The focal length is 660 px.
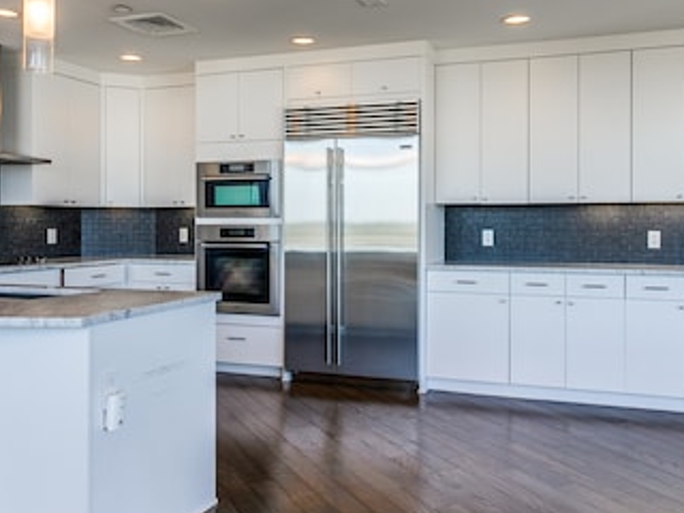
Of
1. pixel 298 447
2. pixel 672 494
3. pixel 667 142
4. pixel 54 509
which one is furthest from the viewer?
pixel 667 142

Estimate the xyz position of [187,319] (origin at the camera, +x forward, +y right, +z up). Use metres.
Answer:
(2.69, -0.61, -0.24)

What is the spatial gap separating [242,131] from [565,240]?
261cm

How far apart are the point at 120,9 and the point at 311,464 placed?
2815 millimetres

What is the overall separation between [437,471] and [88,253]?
4.12 metres

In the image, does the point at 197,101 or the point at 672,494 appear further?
the point at 197,101

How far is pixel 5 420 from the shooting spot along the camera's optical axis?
2317 millimetres

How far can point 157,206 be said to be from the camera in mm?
5801

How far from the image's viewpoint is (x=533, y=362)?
14.7ft

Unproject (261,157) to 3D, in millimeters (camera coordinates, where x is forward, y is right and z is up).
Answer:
(5098, -610, 775)

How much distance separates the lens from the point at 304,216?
4.94 metres

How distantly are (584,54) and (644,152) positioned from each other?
80 centimetres

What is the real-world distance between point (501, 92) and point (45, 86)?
346cm

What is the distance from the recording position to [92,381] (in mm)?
2220

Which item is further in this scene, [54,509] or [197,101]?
[197,101]

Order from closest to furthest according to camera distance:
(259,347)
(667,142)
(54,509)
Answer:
(54,509)
(667,142)
(259,347)

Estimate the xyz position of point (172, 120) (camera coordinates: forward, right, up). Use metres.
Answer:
(5.72, -1.46, 1.18)

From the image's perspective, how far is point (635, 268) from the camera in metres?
4.28

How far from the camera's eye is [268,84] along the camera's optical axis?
505cm

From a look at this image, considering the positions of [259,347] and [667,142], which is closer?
[667,142]

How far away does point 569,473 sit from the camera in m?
3.20

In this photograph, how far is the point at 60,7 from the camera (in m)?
3.87

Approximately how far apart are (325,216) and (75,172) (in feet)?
7.12
